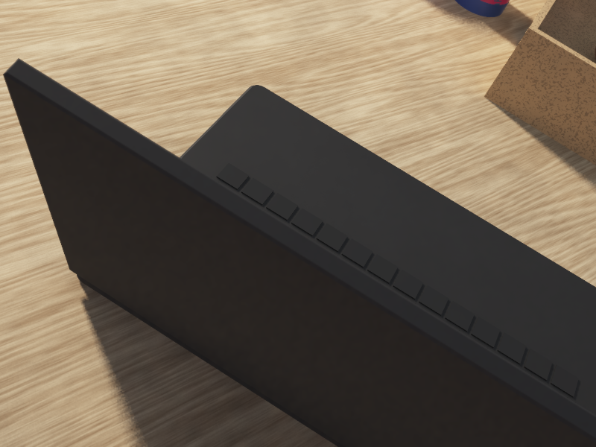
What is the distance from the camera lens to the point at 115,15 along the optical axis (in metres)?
0.60

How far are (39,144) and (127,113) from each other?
24.5 cm

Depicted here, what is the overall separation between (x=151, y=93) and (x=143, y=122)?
0.03 meters

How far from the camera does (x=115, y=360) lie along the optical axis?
1.392 feet

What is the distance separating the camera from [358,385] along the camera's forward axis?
0.33m

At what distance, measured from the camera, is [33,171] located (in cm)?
48.5

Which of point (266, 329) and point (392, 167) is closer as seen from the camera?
point (266, 329)

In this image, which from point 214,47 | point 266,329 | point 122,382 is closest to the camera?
point 266,329

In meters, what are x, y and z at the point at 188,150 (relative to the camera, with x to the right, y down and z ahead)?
(-0.072, -0.048, 0.520)

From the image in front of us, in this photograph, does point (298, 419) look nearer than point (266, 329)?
No

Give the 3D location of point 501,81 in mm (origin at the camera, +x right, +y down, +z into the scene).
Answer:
(172, -120, 668)

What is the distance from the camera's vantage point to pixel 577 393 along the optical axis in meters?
0.49

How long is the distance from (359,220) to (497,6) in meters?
0.35

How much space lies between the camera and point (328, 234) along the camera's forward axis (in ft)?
1.68

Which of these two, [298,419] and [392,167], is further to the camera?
[392,167]

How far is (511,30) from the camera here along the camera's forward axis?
30.26 inches

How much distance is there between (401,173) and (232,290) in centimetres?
28.2

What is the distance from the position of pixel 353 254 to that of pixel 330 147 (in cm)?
9.5

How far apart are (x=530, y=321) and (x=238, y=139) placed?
22.8 cm

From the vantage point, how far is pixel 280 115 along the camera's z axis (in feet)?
1.87

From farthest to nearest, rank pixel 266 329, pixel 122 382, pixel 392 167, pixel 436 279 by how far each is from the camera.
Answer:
pixel 392 167 → pixel 436 279 → pixel 122 382 → pixel 266 329

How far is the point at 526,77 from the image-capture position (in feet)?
2.15

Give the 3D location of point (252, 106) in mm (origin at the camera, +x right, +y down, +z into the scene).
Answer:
(-33, -83, 565)
